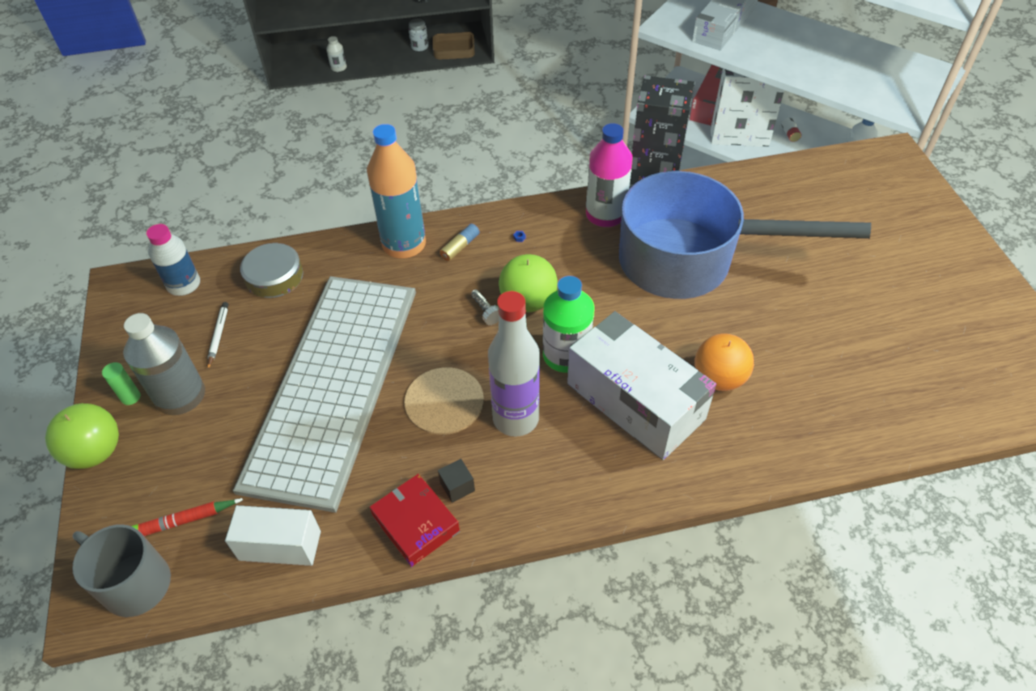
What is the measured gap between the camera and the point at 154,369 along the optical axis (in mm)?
1026

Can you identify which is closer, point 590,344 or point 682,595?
point 590,344

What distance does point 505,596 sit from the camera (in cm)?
176.5

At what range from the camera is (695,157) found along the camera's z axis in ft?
8.484

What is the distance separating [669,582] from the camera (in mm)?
1777

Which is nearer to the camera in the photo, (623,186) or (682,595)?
(623,186)

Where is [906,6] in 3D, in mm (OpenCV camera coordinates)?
(776, -679, 1677)

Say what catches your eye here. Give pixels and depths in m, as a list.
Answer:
- bottle [514, 370]: 0.963 m

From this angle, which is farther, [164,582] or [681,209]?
[681,209]

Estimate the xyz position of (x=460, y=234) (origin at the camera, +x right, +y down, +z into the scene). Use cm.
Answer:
(-8.8, -16.9, 127.1)

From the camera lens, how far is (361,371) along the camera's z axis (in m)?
1.125

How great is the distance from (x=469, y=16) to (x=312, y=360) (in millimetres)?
2287

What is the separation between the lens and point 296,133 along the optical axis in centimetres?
271.6

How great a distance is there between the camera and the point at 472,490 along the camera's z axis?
1.024m

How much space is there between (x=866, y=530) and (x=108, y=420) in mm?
1537

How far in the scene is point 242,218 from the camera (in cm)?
248.1

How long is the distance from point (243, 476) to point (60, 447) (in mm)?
216

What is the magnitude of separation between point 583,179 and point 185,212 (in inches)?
47.10
